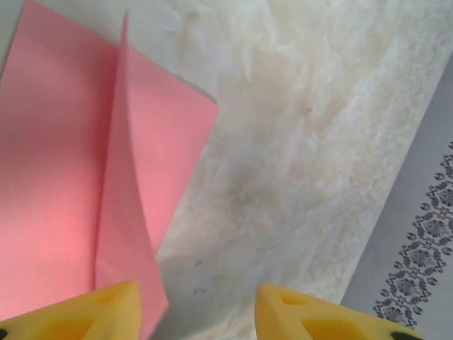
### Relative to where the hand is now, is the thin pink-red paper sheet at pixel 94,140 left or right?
Left.

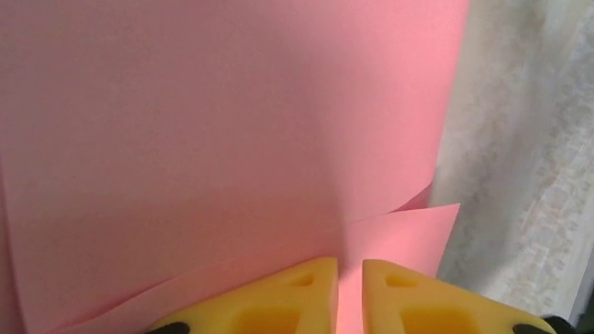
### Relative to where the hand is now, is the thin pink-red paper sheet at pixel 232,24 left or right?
Left.

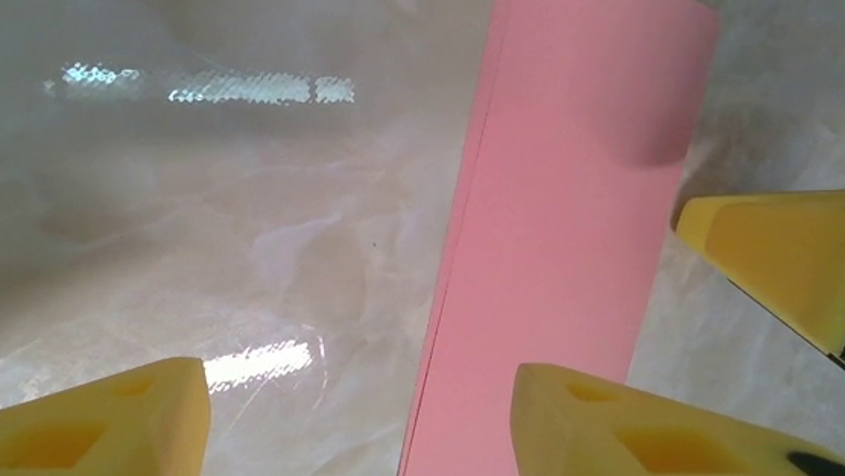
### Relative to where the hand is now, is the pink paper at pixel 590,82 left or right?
Right.

